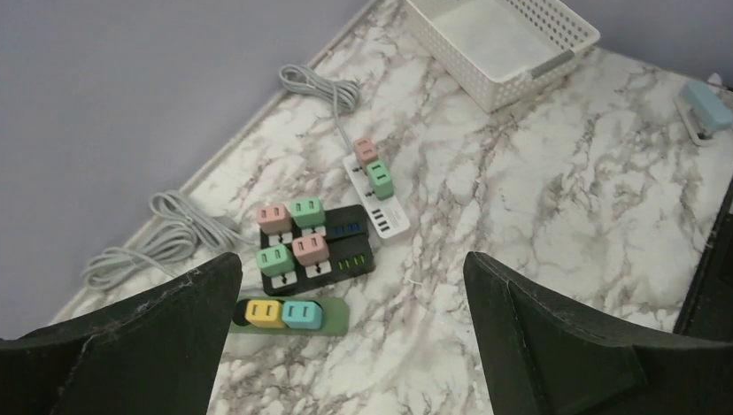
- For this image, determine the depth of point x=570, y=400. [meters] Return JSON.
- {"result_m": 0.074}
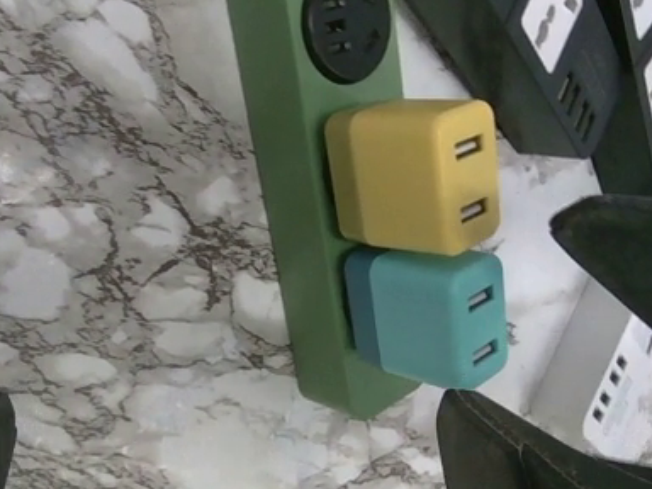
- For this image, determine the depth of point x=615, y=191. [meters] Return JSON.
- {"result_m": 0.410}
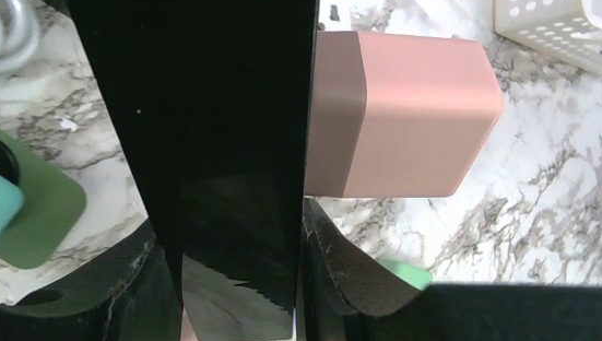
- For this image, determine the depth of point x=499, y=130. [meters] Return JSON.
- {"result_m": 0.466}
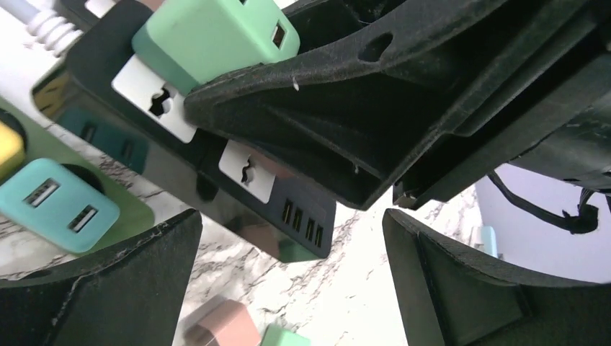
- For this image, determine the depth of point x=282, y=194. [meters] Return JSON.
- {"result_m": 0.159}
